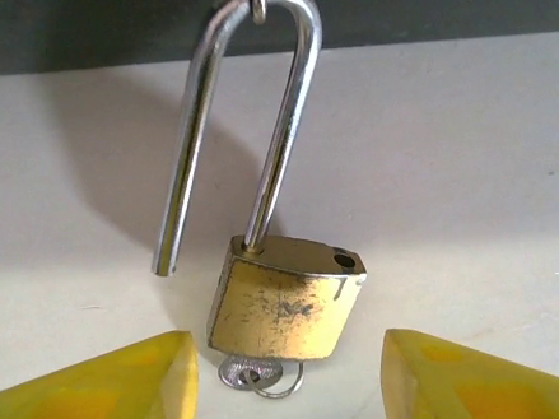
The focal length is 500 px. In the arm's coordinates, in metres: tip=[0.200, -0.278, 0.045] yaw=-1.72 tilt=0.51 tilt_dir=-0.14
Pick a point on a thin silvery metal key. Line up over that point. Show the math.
Thin silvery metal key: pixel (252, 373)
Where the gripper would land: (288, 334)
Offset right in the picture ~ -0.009 m
Offset up in the picture ~ -0.014 m
Picture right, in the arm's axes = (cos(yaw), sin(yaw)) = (cos(-1.72), sin(-1.72)) = (-0.149, -0.989)
Picture up, in the arm's axes = (-sin(yaw), cos(yaw)) = (0.989, -0.149)
Move = offset right * picture right + offset up * picture up = -0.009 * (-0.149, -0.989) + (-0.014) * (0.989, -0.149) = (-0.013, 0.011) m
New position = tip + move = (0.200, -0.278) + (-0.013, 0.011) = (0.187, -0.267) m
Length of the move = sqrt((-0.013)**2 + 0.011**2) = 0.017 m
Lined up to begin with (within 0.02 m)? 0.017 < 0.02, so yes
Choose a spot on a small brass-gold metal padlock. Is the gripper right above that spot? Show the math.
Small brass-gold metal padlock: pixel (285, 301)
Where the gripper would land: (288, 334)
Offset right in the picture ~ 0.000 m
Offset up in the picture ~ 0.008 m
Picture right, in the arm's axes = (cos(yaw), sin(yaw)) = (cos(-1.72), sin(-1.72)) = (-0.149, -0.989)
Picture up, in the arm's axes = (-sin(yaw), cos(yaw)) = (0.989, -0.149)
Move = offset right * picture right + offset up * picture up = 0.000 * (-0.149, -0.989) + 0.008 * (0.989, -0.149) = (0.008, -0.001) m
New position = tip + move = (0.200, -0.278) + (0.008, -0.001) = (0.208, -0.279) m
Length of the move = sqrt(0.008**2 + (-0.001)**2) = 0.008 m
Lined up (within 0.02 m)? 0.008 < 0.02, so yes
